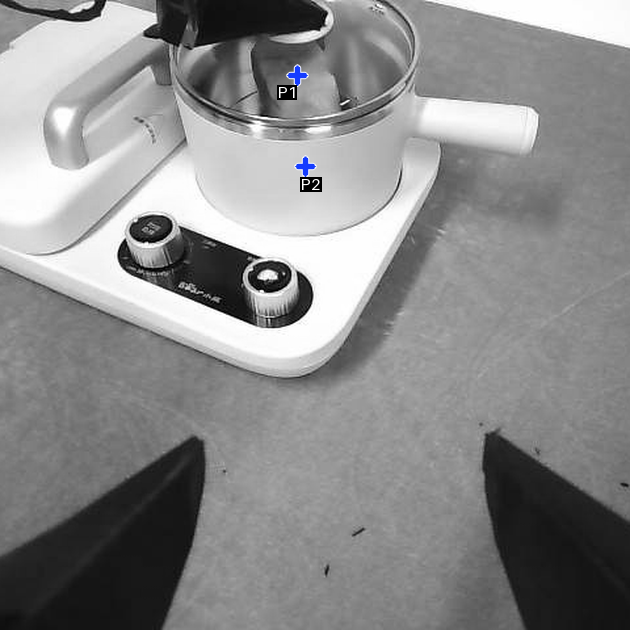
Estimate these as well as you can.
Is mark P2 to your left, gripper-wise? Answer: Yes.
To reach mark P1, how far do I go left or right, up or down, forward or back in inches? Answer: left 1.1, up 3.0, forward 11.9
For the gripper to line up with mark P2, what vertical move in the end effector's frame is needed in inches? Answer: up 1.0
